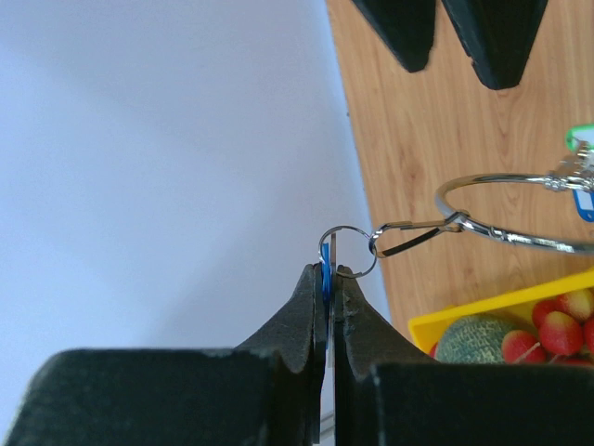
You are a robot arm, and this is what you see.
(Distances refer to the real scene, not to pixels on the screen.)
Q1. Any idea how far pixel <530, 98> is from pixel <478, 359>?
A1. About 10 inches

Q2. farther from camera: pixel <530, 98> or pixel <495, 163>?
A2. Pixel <495, 163>

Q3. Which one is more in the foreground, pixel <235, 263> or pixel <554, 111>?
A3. Pixel <554, 111>

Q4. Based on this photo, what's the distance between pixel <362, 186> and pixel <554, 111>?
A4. About 17 inches

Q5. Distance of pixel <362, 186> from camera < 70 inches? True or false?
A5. True

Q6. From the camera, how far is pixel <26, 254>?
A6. About 23 inches

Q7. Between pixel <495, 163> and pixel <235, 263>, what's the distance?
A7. About 17 inches

